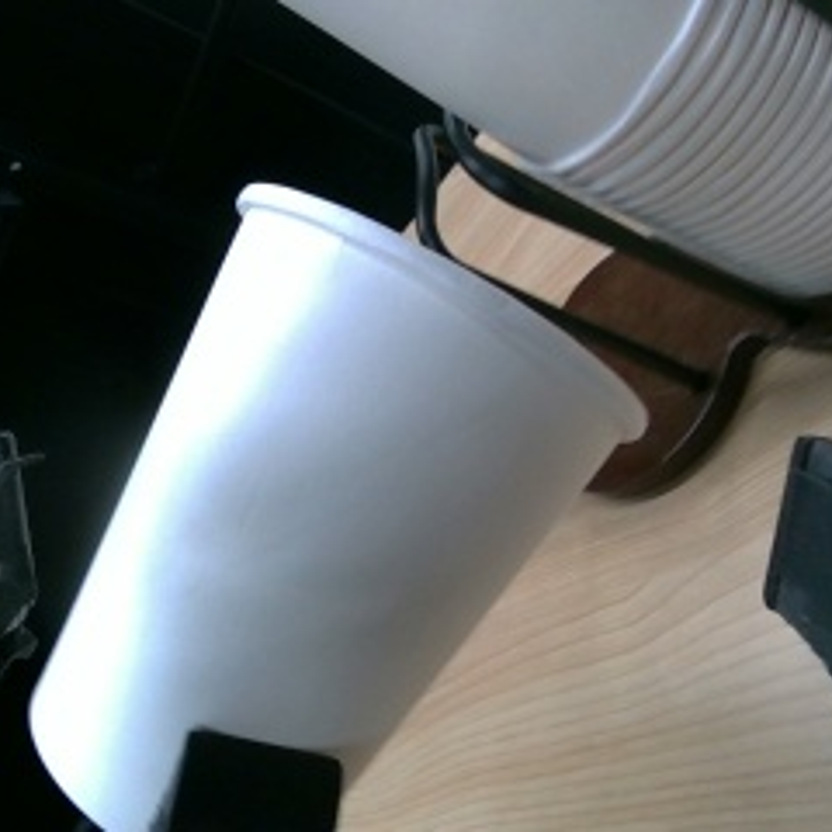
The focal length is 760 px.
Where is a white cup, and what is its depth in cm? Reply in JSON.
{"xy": [390, 424], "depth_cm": 8.3}
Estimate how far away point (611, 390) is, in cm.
8.9
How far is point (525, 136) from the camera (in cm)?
19.0
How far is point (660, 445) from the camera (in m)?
0.272
